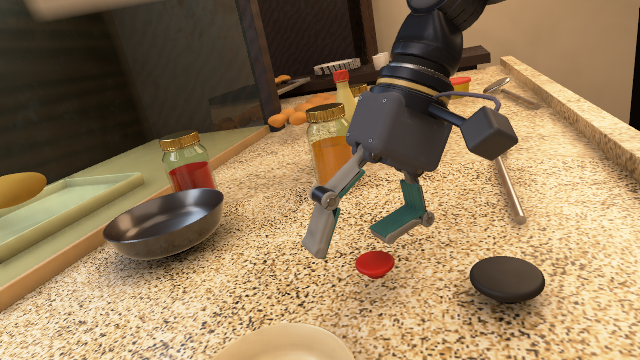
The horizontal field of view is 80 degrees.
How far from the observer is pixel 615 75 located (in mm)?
2126

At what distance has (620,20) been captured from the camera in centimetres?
202.8

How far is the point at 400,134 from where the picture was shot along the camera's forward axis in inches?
11.52

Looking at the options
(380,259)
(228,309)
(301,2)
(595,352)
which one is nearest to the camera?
(595,352)

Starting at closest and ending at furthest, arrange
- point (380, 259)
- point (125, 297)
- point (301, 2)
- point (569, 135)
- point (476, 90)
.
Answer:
point (380, 259)
point (125, 297)
point (569, 135)
point (476, 90)
point (301, 2)

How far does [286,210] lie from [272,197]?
7.1 centimetres

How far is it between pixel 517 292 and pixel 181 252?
400 millimetres

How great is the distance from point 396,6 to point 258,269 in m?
2.275

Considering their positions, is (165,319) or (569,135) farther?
(569,135)

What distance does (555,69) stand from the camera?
7.213 feet

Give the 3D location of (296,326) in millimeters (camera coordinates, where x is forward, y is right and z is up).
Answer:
(282, -17, -109)

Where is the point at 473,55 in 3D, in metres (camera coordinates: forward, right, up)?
(1.535, 0.621, 0.504)

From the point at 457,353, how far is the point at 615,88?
2.533 meters

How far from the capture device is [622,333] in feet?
0.864

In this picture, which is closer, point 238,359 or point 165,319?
point 238,359

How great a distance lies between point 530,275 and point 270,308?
0.228 m

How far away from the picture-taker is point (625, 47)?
6.777 ft

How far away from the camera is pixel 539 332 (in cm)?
27.7

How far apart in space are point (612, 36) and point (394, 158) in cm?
245.9

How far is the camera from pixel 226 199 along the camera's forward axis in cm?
66.9

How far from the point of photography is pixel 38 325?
0.410 meters

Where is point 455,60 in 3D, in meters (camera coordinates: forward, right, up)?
(0.298, 0.106, 0.094)

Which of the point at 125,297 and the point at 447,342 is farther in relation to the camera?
the point at 125,297
